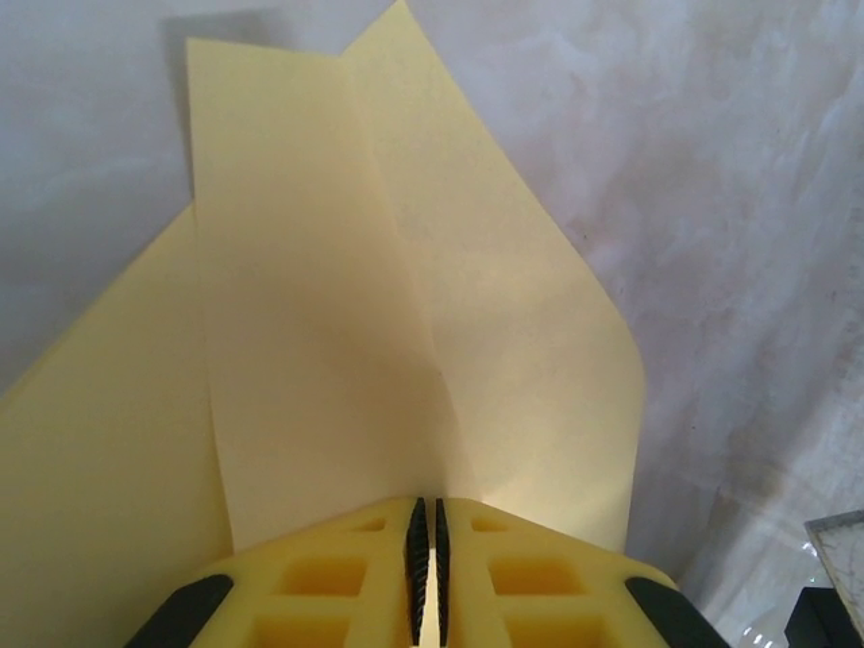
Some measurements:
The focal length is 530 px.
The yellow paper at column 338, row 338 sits 3.8 centimeters from the gripper's fingertips.
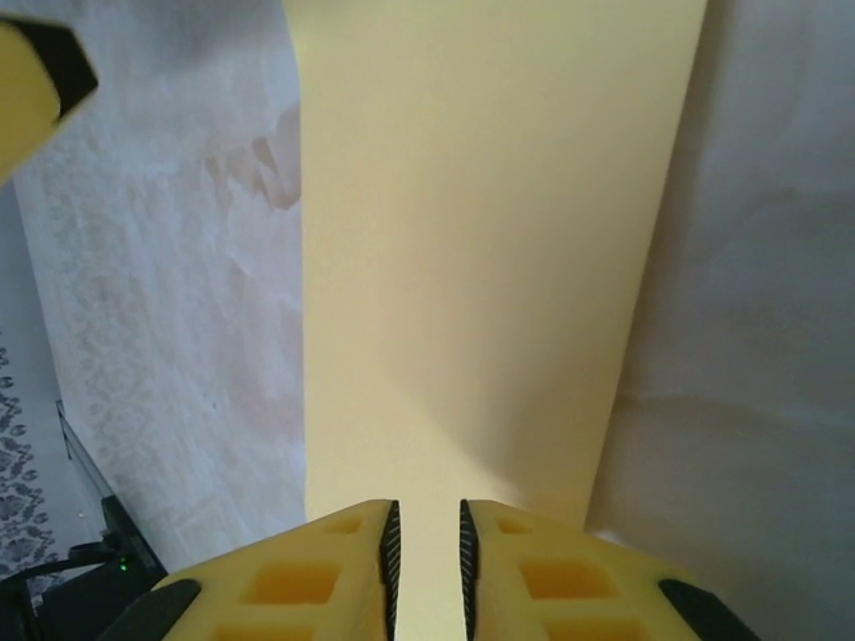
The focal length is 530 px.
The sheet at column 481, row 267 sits 4.9 centimeters from the gripper's fingertips.
